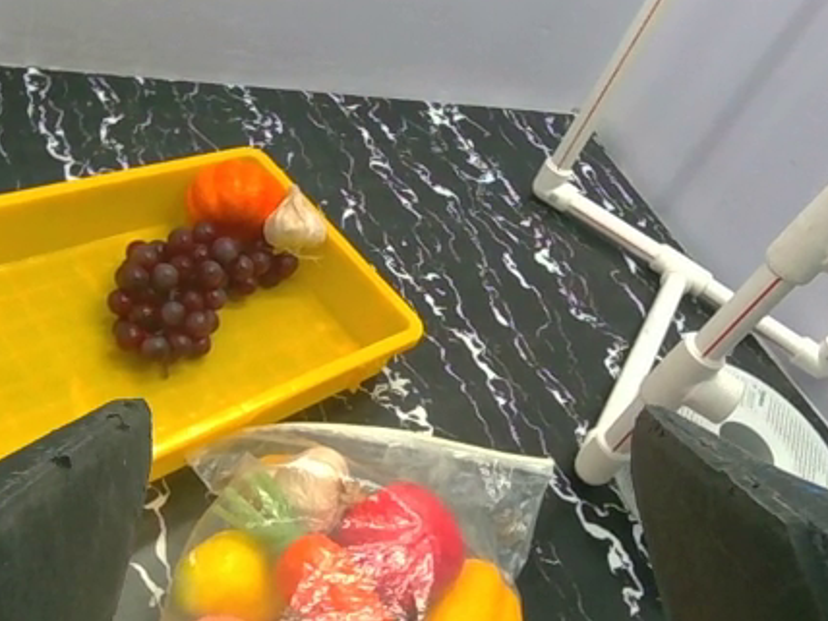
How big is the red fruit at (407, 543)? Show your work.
Physical size ≈ 6.9 cm
Edge pixels: (371, 496), (444, 589)
Apparent size = sqrt((444 - 371)^2 + (589 - 496)^2) = 118 px
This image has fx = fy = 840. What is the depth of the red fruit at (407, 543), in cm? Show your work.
Depth = focal length * physical size / apparent size = 840 * 6.9 / 118 = 49.1 cm
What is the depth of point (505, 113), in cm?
113.2
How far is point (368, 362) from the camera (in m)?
0.641
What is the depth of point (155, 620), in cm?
50.7
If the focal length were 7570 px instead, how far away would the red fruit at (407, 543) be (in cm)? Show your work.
Depth = focal length * physical size / apparent size = 7570 * 6.9 / 118 = 442.7 cm
